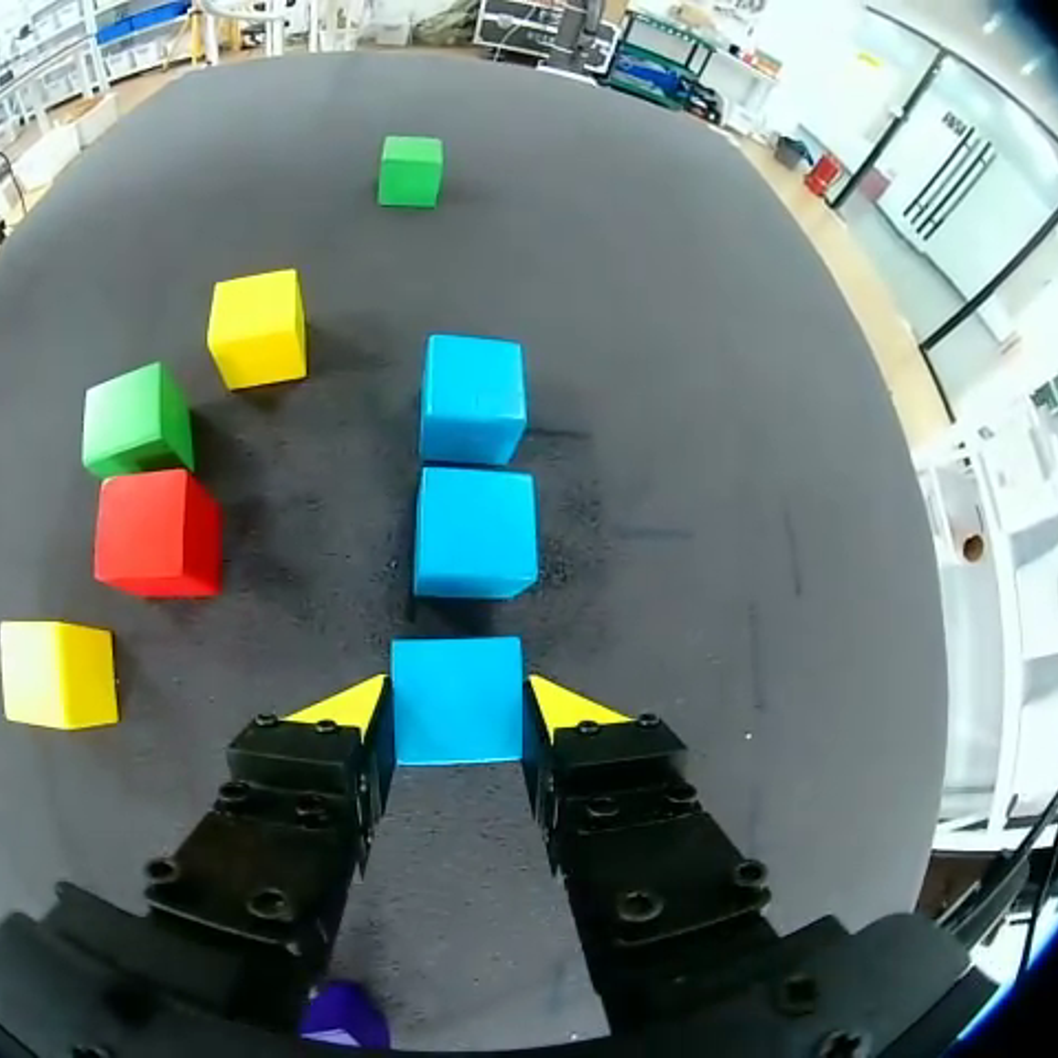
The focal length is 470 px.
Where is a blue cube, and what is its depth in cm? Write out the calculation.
Pixel: (472, 384)
Edge pixels: (421, 397), (525, 402)
Size in the image = √((525 - 421)² + (402 - 397)²) = 104 px
Actual size ≈ 3.0 cm
Depth = focal length × actual size / size in the image = 470 × 3.0 / 104 = 13.6 cm
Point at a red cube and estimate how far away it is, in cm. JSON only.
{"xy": [159, 523], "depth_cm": 10.3}
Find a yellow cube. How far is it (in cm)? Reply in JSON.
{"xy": [256, 309], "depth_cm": 13.2}
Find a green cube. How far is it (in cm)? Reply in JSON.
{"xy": [135, 413], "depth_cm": 11.2}
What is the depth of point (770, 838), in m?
0.122
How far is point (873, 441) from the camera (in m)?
0.202
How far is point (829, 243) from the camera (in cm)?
195.5
